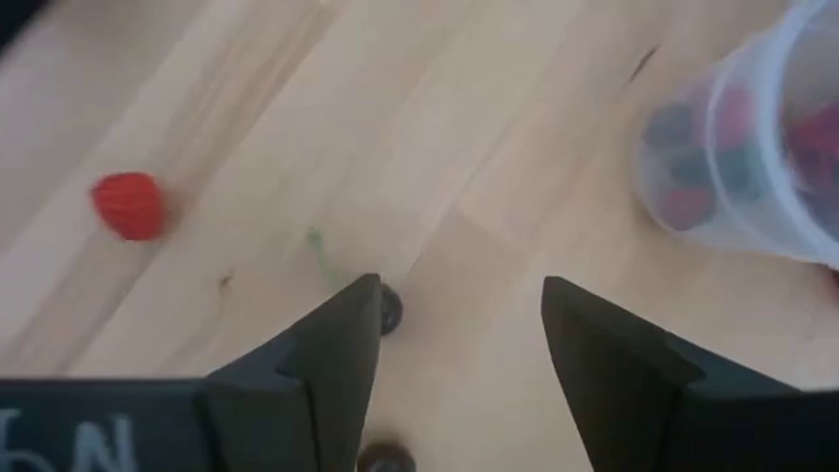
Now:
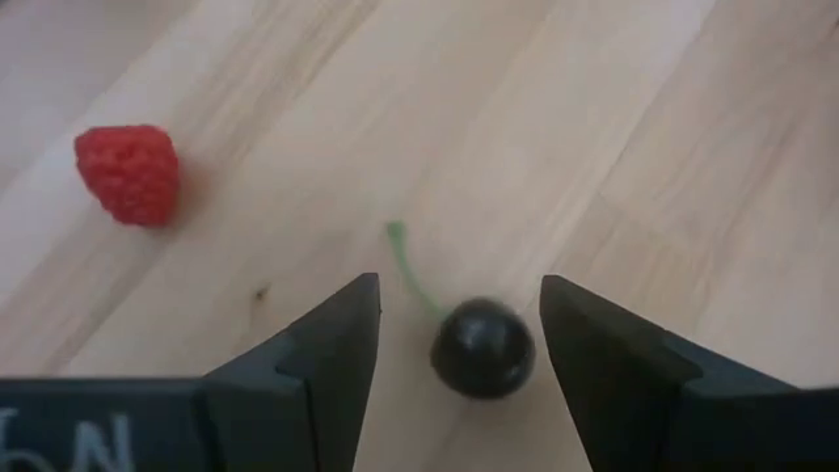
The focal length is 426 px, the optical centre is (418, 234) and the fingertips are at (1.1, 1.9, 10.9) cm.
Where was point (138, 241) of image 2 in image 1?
[136, 249]
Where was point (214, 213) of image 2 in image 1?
[188, 226]
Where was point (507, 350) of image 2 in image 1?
[388, 308]
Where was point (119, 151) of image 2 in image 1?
[124, 198]
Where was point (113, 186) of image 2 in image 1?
[123, 223]
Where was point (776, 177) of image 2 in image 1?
[570, 196]
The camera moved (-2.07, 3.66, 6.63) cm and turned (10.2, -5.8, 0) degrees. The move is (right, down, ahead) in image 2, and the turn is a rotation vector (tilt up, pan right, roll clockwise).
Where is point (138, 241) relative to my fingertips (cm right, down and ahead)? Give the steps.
Match in image 1: (136, 249)
Lens distortion: small
Corrected for the turn = (136, 249) rotated by (-10.2, 5.8, 0) degrees = (189, 323)
Disparity in y = 323 - 241 = 82 px
Pixels from centre = 323 - 234 = 89 px
Depth = (focal length × move down - pixels from centre × move ahead) / disparity = (426 × 3.66 - 89 × 6.63) / 82 = (1559.16 - 590.07) / 82 = 969.09 / 82 = 11.8 cm
Right of the camera = (x - centre x) × depth / focal length = (138 - 418) × 11.8 / 426 = -7.8 cm
Down from the camera = (y - centre y) × depth / focal length = (241 - 234) × 11.8 / 426 = 0.2 cm
From the fingertips = (right, down, depth) - fingertips = (-7.8, 0.2, 11.8) - (1.1, 1.9, 10.9) = (-8.9, -1.7, 0.9) cm
Between the fingers? no
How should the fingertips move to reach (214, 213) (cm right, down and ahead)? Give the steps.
Match in image 1: (188, 226)
Lens distortion: small
Corrected for the turn = (188, 226) rotated by (-10.2, 5.8, 0) degrees = (239, 301)
Disparity in y = 301 - 213 = 88 px
Pixels from centre = 301 - 234 = 67 px
Depth = (focal length × move down - pixels from centre × move ahead) / disparity = (426 × 3.66 - 67 × 6.63) / 88 = (1559.16 - 444.21) / 88 = 1114.95 / 88 = 12.7 cm
Right of the camera = (x - centre x) × depth / focal length = (214 - 418) × 12.7 / 426 = -6.1 cm
Down from the camera = (y - centre y) × depth / focal length = (213 - 234) × 12.7 / 426 = -0.6 cm
From the fingertips = (right, down, depth) - fingertips = (-6.1, -0.6, 12.7) - (1.1, 1.9, 10.9) = (-7.2, -2.5, 1.8) cm
Between the fingers? no
